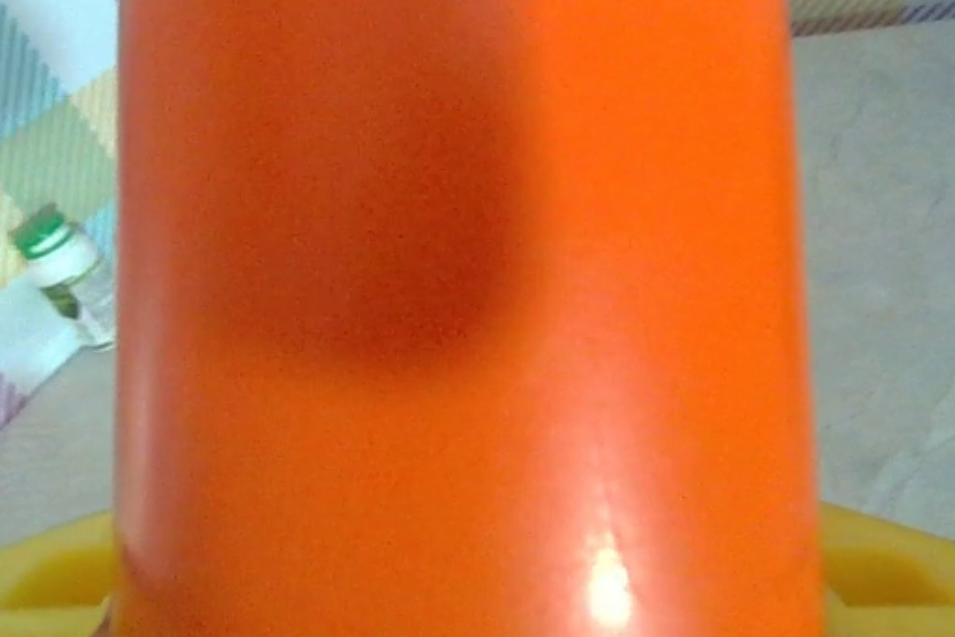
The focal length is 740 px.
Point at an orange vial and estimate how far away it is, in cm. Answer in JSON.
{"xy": [461, 231], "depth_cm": 4.8}
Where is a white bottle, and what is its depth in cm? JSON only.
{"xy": [62, 272], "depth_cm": 53.7}
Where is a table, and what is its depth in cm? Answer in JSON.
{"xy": [948, 268], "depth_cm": 36.7}
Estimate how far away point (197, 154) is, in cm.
5.3
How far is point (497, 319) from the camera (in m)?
0.047
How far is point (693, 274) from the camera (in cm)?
5.1
